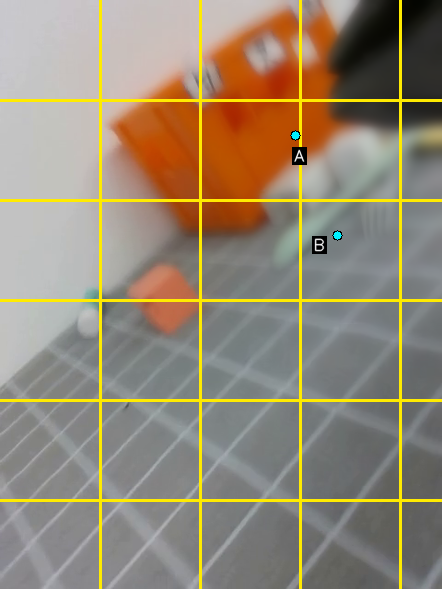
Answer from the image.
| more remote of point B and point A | point A |
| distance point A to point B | 13.2 cm |
